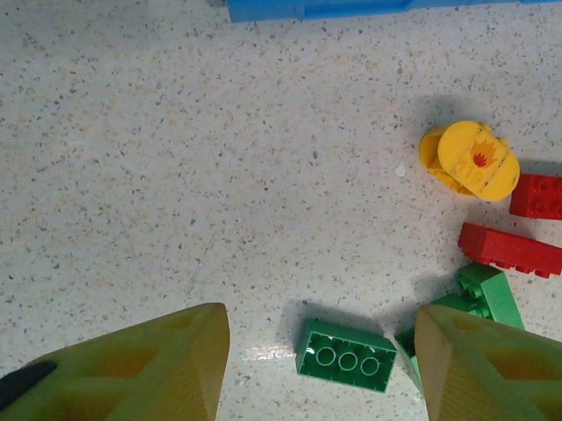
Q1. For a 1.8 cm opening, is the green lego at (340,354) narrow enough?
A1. no

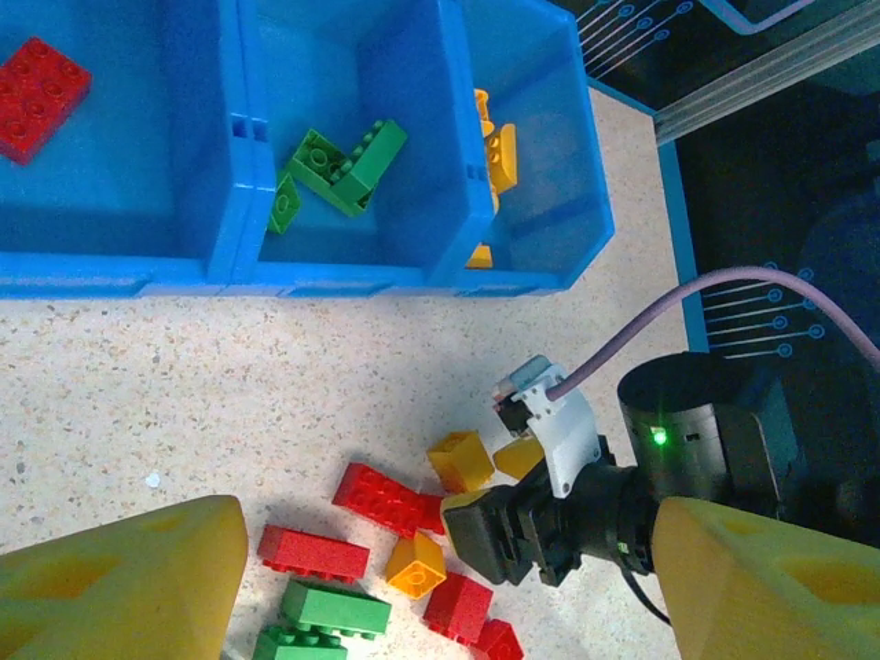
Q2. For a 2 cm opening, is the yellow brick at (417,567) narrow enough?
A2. no

